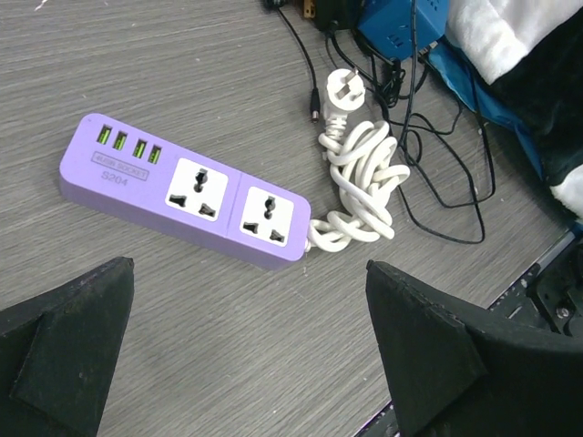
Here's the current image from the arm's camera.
closer to camera: the spot at (319, 405) or the spot at (498, 110)?
The spot at (319, 405).
Estimate depth: the spot at (404, 225). (in inches)
14.3 in.
In terms of depth, which comes first from the camera: the spot at (507, 25) or the spot at (76, 175)?
The spot at (76, 175).
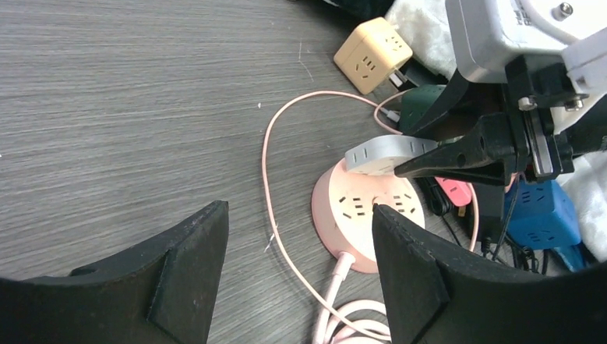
closer to camera: the spot at (252, 167) or the spot at (587, 5)?
The spot at (587, 5).
Estimate depth: the spot at (413, 246). (in inches)
3.7 in.
In terms of depth, which comes first from the camera: the spot at (287, 220) or the spot at (590, 216)?
The spot at (287, 220).
